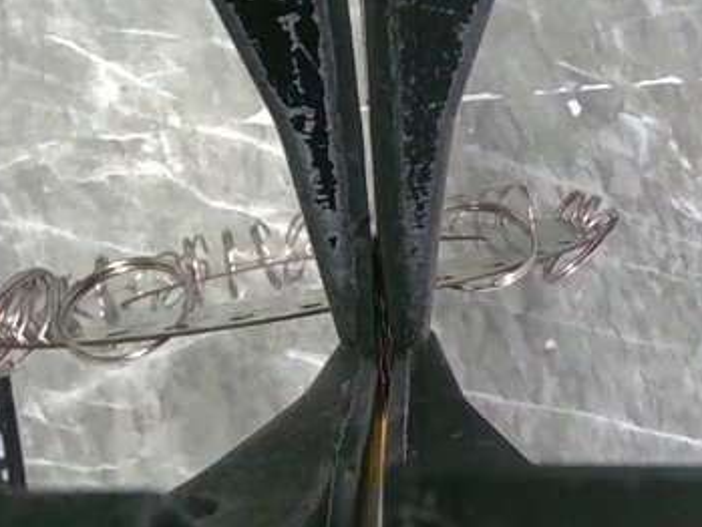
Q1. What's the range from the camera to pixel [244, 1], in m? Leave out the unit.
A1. 0.083

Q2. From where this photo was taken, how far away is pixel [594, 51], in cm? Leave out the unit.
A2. 40.4

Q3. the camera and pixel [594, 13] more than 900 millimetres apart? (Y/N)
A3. N.

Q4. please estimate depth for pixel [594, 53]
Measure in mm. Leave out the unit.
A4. 404

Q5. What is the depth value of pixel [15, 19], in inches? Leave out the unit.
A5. 13.4

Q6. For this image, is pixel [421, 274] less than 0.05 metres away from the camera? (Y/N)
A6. N.

